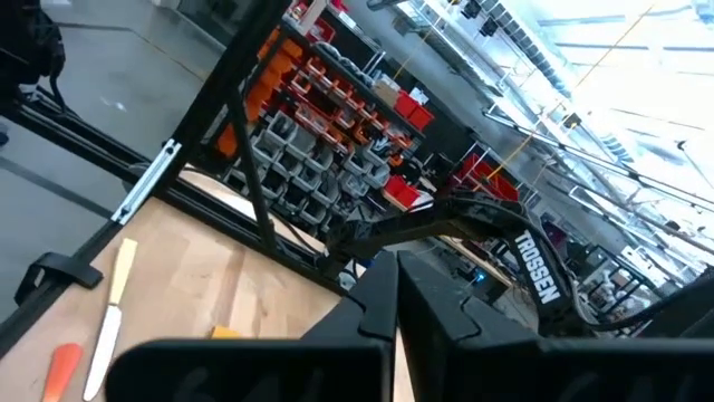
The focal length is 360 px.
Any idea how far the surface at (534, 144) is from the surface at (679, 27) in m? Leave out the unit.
2.19
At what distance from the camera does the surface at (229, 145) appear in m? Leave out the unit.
2.53
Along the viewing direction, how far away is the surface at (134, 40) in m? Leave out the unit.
3.78
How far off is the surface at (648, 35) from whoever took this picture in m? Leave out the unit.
3.16
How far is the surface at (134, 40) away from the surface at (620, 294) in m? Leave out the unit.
6.57
